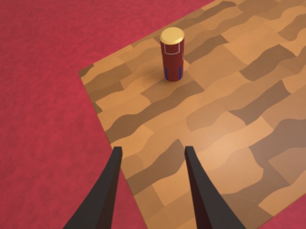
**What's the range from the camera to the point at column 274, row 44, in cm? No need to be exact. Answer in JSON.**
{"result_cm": 45}

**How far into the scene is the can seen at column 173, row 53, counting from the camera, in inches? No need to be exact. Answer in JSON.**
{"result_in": 14}

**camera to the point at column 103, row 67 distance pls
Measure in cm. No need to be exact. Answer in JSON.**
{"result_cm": 51}

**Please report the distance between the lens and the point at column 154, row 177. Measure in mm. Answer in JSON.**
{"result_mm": 339}

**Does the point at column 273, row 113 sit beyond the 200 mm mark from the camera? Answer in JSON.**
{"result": true}

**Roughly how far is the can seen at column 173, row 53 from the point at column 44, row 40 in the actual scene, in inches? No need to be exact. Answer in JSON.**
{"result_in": 82}

